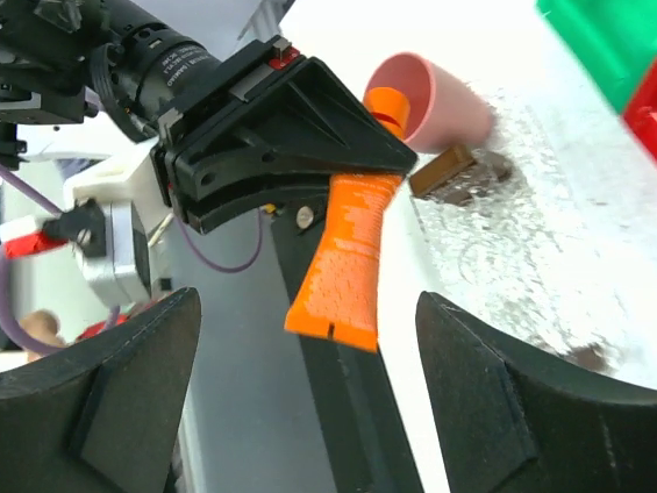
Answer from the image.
Between the spot at <216, 97> and the spot at <247, 276>, how far is it in cm? Just the number.
53.9
How far apart are the spot at <437, 481> and the spot at <378, 263> in real space, point to point in cm? Just the number.
33.4
the depth at the spot at <490, 430> in cm? Just the number.
9.0
what depth is the spot at <378, 263> at
I need it in cm. Just the number.
22.8
How much greater is the camera distance to the spot at <216, 97> than to the spot at <498, 491> in cm? Just the number.
13.5
